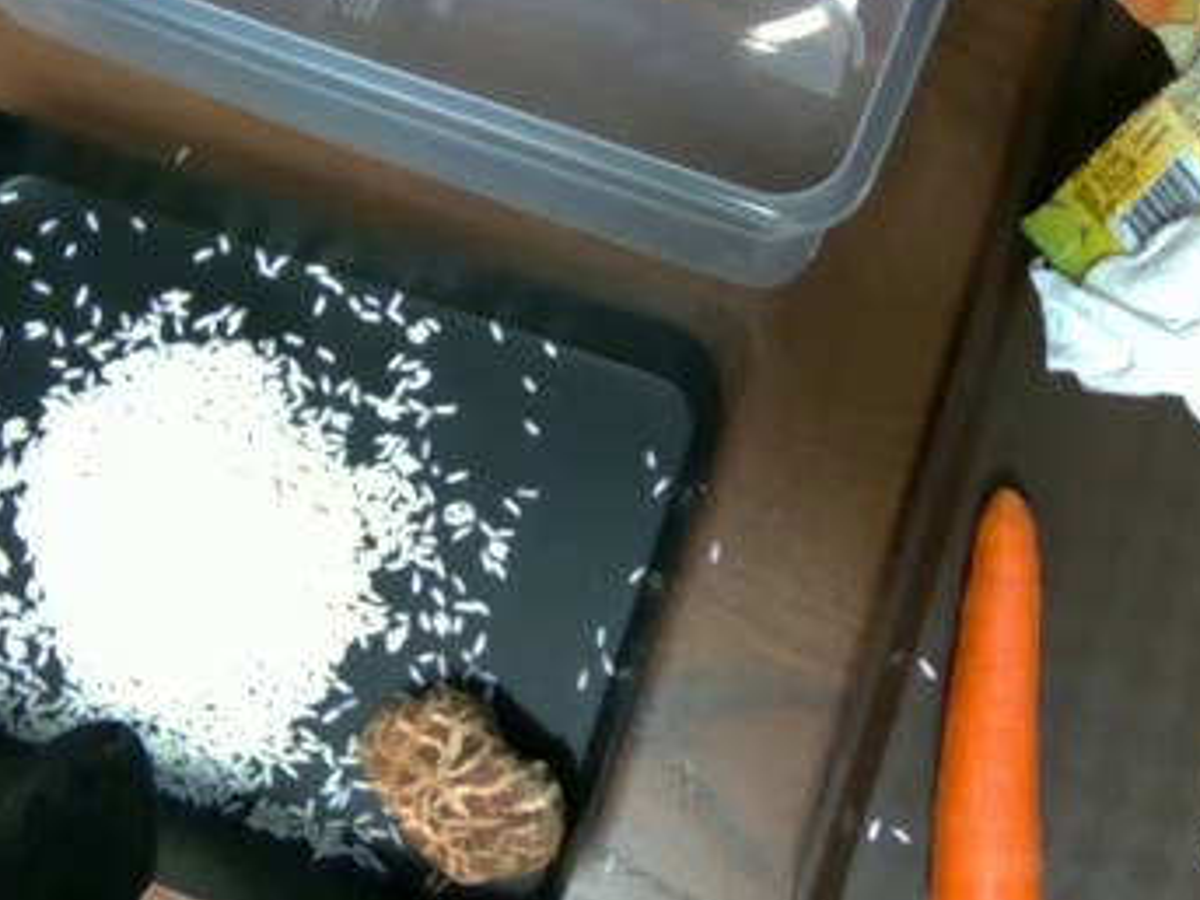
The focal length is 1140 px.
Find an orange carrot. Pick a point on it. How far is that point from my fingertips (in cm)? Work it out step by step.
Where the fingertips would meet: pixel (687, 786), depth ≈ 9.5 cm
Orange carrot: pixel (988, 887), depth ≈ 30.2 cm
Forward = object depth − fingertip depth = 30.2 − 9.5 = 20.7 cm
Right of the fingertips ≈ 7.8 cm
Down from the fingertips ≈ 10.1 cm
Straight-line distance = √(forward² + right² + down²) = √(20.7² + 7.8² + 10.1²) = 24.3 cm
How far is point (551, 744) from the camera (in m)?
0.337
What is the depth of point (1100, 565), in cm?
34.4
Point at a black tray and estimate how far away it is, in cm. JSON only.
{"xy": [631, 365], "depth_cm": 36.0}
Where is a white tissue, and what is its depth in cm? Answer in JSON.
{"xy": [1198, 323], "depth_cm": 32.6}
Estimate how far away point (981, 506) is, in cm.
34.7
